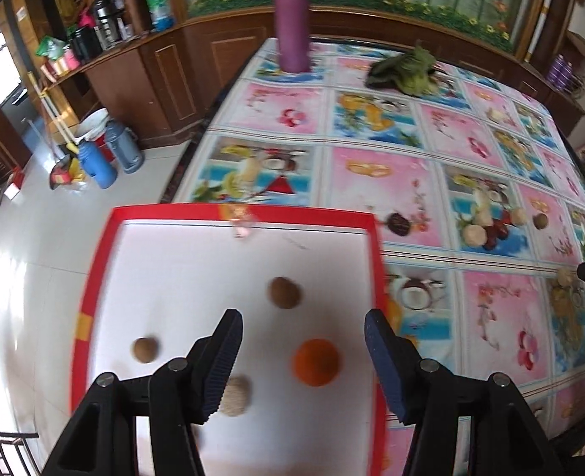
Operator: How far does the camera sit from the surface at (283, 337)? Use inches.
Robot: Approx. 7.5 in
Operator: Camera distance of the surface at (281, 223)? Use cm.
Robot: Approx. 24.0 cm
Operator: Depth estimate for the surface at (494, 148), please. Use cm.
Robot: Approx. 31.3 cm
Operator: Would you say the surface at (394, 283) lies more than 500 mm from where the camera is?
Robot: No
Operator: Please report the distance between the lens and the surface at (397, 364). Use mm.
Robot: Approx. 75 mm
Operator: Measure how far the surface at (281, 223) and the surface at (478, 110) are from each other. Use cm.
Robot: Approx. 46.6 cm
